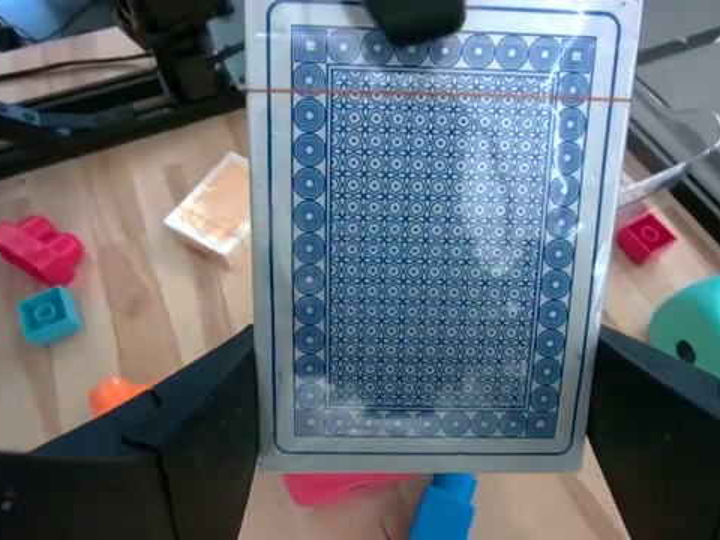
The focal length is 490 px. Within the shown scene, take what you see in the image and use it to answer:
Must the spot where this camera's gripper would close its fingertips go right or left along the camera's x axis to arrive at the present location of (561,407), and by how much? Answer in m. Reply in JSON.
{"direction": "right", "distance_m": 0.022}

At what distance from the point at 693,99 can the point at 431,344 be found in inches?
85.02

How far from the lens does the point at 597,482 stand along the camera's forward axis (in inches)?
12.51

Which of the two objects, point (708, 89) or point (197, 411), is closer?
point (197, 411)

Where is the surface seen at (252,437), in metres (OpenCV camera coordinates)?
(-0.019, 0.031, 0.090)

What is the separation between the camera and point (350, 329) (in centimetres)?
8.6

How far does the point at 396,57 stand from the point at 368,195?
0.022 metres

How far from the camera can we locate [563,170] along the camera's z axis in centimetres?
8.0

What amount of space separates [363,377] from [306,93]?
4.9cm

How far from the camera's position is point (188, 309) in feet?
1.271

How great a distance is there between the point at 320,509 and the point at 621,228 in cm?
33.6

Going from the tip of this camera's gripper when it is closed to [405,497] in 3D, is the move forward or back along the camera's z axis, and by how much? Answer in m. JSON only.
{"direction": "forward", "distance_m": 0.208}

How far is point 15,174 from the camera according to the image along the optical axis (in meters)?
0.457

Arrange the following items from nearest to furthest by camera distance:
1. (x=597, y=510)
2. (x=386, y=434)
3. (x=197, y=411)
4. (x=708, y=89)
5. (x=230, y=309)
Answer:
(x=197, y=411) → (x=386, y=434) → (x=597, y=510) → (x=230, y=309) → (x=708, y=89)

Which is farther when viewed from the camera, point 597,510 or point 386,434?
point 597,510

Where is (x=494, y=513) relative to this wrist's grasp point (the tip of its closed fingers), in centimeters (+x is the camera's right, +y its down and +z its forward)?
(7.1, 13.9, 20.2)

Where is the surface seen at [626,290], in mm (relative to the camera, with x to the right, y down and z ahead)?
(219, 17, 390)

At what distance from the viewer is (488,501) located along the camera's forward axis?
314 mm

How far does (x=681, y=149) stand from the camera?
447 millimetres

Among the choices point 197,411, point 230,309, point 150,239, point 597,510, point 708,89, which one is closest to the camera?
point 197,411

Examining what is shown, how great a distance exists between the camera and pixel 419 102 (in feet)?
0.257

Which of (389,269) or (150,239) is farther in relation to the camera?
(150,239)

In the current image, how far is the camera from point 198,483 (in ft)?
0.232

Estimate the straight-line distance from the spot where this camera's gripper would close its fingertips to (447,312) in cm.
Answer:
2.5

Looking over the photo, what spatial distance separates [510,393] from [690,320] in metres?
0.293

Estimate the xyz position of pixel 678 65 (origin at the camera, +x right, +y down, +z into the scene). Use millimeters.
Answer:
(1252, -804, 1838)

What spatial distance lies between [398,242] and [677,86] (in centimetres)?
218.7
